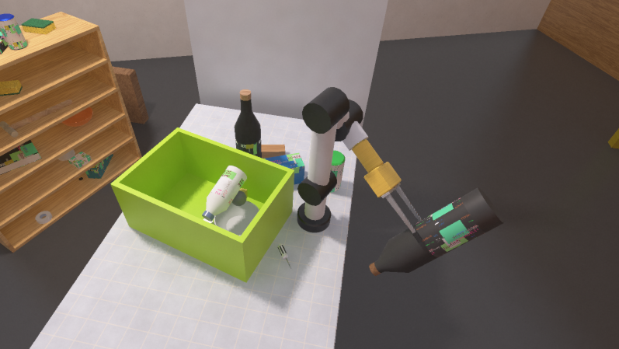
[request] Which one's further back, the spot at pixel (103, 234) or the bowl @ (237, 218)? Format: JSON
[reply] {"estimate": "spot at pixel (103, 234)"}
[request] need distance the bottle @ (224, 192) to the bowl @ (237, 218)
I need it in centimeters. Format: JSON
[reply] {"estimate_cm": 14.0}
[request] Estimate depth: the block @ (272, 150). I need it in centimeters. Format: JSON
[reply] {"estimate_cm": 125.1}
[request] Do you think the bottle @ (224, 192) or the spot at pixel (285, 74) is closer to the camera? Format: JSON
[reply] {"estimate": "bottle @ (224, 192)"}
